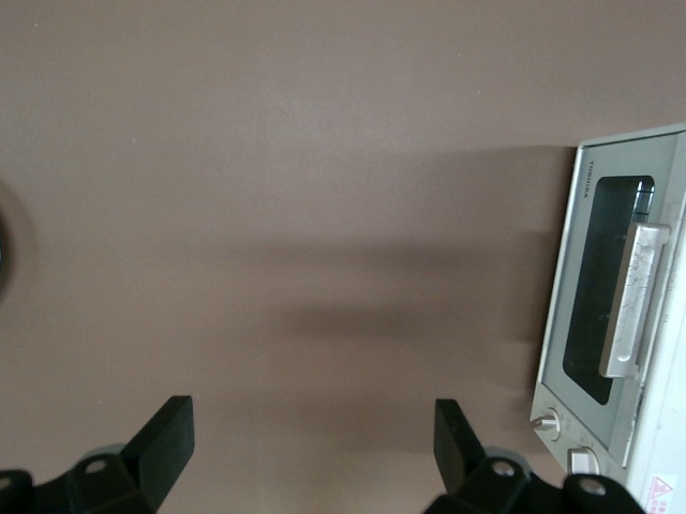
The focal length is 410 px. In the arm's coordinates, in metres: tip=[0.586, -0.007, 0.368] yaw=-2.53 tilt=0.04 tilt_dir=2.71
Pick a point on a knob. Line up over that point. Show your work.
Knob: at (547, 423)
Where the gripper would land: (335, 252)
Offset right in the image ≈ 0.241 m
Offset up in the image ≈ -0.192 m
Image right, in the arm's axes = (cos(yaw), sin(yaw)) = (cos(-2.53), sin(-2.53)) = (-0.819, -0.574)
Image up, in the arm's axes = (-sin(yaw), cos(yaw)) = (0.574, -0.819)
Move = offset right · image right + offset up · image up = 0.241 · (-0.819, -0.574) + (-0.192) · (0.574, -0.819) = (-0.308, 0.019) m
Target = tip + move = (0.586, -0.007) + (-0.308, 0.019) = (0.278, 0.012) m
Distance to move = √((-0.308)² + 0.019²) = 0.309 m
Lined up before the move (within 0.02 m)? 0.309 ≥ 0.02, so no
